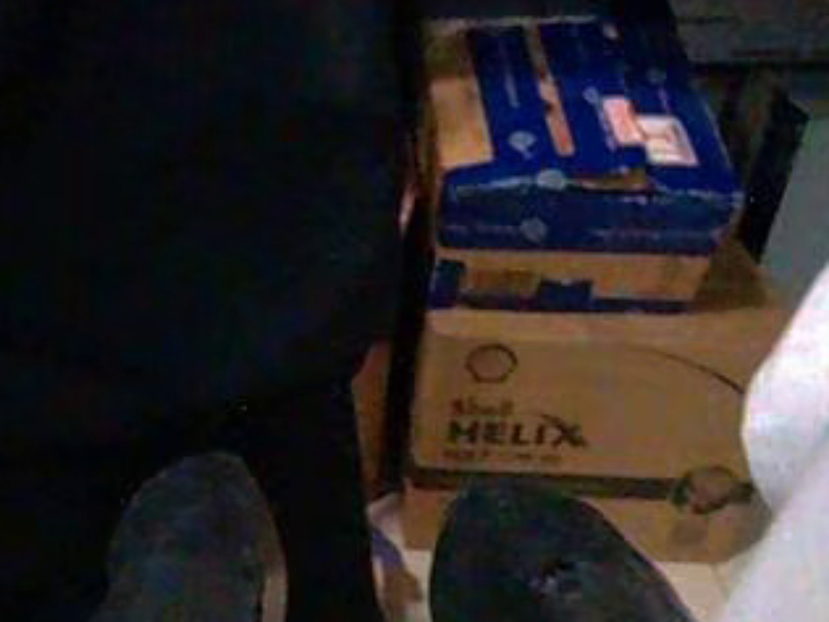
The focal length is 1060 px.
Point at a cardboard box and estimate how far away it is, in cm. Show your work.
Location: (583, 185)
Edges: (426, 144), (720, 144)
Size in pixels = 720 - 426 = 294 px
True size ~ 24.6 cm
Depth = focal length * true size / size in pixels = 1060 * 24.6 / 294 = 88.7 cm
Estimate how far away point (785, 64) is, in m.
1.040
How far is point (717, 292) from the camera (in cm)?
95.1
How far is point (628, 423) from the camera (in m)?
0.952
